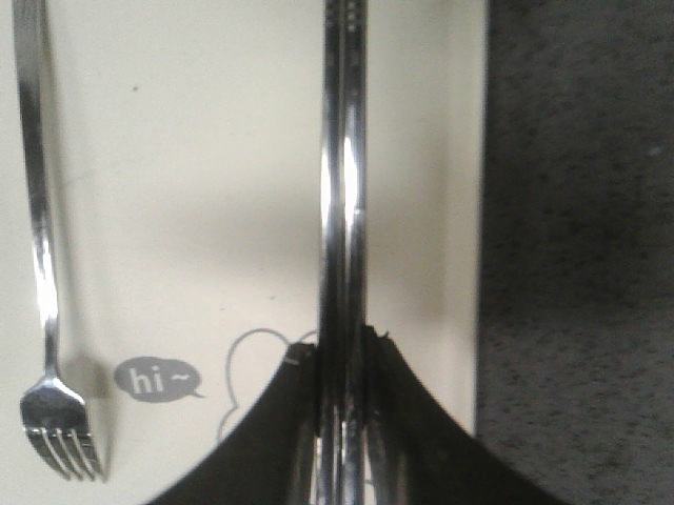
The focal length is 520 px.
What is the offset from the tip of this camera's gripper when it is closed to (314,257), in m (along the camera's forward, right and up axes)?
(0.065, -0.010, 0.026)

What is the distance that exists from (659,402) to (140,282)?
0.624 feet

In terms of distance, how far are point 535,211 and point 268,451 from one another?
0.444 feet

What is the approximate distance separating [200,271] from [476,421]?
114 mm

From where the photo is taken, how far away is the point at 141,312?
18.9cm

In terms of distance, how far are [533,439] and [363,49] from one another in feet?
0.511

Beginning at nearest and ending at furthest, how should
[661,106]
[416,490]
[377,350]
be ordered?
[416,490], [377,350], [661,106]

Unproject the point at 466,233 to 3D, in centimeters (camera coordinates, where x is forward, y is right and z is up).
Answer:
(17.3, 4.4, 0.2)

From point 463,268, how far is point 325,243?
0.079m

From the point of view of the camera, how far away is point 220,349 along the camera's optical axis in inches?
7.46

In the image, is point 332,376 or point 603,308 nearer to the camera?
point 332,376

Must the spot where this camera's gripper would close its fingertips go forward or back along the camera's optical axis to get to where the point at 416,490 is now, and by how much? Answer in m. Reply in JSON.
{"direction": "back", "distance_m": 0.054}

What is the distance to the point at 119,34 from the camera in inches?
6.78

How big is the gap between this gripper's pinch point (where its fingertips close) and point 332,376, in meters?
0.004

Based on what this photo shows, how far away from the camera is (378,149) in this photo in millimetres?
174

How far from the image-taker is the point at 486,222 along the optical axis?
0.178 m

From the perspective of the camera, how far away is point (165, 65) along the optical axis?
0.568 ft

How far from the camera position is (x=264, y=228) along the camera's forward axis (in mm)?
181

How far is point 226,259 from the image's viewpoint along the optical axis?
0.183 meters

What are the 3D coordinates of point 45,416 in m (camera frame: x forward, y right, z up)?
(0.182, -0.100, -0.061)

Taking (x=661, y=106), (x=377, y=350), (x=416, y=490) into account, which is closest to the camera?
(x=416, y=490)

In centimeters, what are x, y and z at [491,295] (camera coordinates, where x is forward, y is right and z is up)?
(18.2, 5.5, -1.9)

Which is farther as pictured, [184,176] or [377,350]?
[184,176]

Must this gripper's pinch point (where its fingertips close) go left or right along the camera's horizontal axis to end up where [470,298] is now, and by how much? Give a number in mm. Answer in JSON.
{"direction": "right", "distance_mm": 45}

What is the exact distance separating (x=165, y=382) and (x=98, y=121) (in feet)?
0.315

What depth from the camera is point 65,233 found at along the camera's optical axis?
0.185 metres

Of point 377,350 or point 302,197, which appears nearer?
point 377,350
